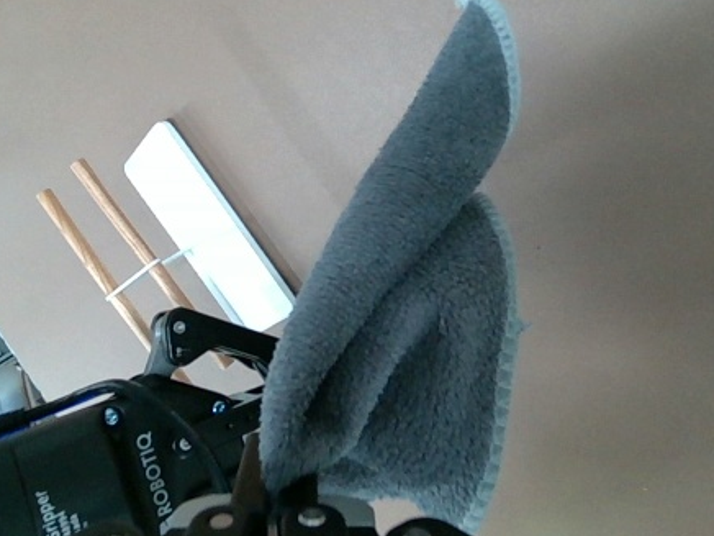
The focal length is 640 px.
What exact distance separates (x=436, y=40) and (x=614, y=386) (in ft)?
0.951

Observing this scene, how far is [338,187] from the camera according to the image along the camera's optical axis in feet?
1.809

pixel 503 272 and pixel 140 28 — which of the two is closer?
pixel 503 272

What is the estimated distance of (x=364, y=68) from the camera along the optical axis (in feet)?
1.592

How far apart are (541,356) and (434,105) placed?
1.350ft

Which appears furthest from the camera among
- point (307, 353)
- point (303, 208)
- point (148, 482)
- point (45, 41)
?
point (45, 41)

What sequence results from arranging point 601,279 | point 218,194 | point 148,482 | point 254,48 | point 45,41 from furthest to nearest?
point 45,41
point 218,194
point 254,48
point 601,279
point 148,482

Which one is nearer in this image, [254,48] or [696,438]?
[696,438]

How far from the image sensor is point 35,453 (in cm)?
20.9

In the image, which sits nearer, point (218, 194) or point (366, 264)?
point (366, 264)

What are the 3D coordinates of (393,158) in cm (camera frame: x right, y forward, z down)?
(0.8, 14.1, -2.5)

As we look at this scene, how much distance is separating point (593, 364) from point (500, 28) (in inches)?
16.06

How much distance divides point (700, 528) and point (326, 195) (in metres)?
0.396

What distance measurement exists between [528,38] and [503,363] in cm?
32.1

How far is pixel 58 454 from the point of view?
0.210m

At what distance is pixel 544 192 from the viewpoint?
1.488ft

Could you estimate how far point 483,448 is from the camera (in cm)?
15.0

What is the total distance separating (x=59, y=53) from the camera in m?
0.673

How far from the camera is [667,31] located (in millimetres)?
368

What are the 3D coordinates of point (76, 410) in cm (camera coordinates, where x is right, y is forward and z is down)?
(-10.3, 23.1, 5.2)

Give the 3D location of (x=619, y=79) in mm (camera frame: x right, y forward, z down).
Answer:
(163, 394, -117)

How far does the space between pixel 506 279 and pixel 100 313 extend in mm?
826

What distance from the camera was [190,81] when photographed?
58.8 cm
